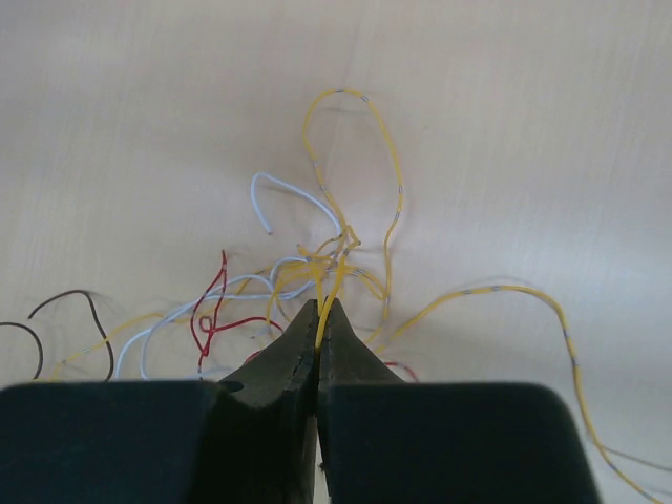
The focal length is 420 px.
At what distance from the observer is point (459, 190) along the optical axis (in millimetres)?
213

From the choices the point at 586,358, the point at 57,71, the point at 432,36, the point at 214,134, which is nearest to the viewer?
the point at 586,358

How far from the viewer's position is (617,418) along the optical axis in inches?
7.56

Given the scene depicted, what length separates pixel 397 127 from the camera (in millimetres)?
222

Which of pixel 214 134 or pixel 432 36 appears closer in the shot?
pixel 432 36

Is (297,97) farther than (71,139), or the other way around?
(71,139)

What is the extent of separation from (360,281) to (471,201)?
71 millimetres

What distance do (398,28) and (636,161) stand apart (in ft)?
0.452

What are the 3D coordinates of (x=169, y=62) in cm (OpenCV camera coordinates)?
(-10.4, -11.9, 25.4)

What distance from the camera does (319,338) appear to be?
104mm

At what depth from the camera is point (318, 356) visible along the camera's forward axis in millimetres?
93

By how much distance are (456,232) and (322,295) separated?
0.077 meters

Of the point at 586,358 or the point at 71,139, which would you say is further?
the point at 71,139

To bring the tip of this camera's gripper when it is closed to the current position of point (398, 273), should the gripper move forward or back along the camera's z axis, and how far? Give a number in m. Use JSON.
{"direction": "forward", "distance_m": 0.069}

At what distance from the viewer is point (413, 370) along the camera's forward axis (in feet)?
0.702

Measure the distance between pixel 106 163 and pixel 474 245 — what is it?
227 millimetres

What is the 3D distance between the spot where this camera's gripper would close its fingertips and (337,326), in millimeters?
36

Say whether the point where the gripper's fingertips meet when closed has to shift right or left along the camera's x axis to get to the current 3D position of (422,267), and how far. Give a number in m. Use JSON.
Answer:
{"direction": "right", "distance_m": 0.049}

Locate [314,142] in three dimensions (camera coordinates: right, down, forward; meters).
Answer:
(-0.013, -0.063, 0.231)

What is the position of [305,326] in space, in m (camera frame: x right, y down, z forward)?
(-0.009, 0.019, 0.114)

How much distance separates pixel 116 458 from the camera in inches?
1.19

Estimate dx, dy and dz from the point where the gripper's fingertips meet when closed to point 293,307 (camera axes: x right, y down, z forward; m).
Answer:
(-0.019, 0.009, 0.080)

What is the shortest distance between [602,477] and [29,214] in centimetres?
36.2

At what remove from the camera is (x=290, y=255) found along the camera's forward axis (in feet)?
0.759

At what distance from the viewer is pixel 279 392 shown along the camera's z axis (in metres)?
0.069

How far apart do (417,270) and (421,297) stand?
14 millimetres

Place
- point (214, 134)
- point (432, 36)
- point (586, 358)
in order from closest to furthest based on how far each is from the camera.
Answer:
point (586, 358) → point (432, 36) → point (214, 134)
